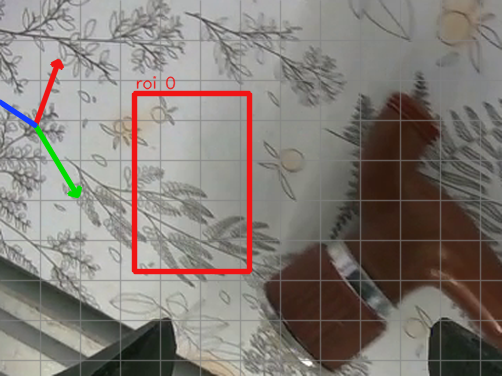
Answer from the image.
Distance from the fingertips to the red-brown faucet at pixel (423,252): two inches.
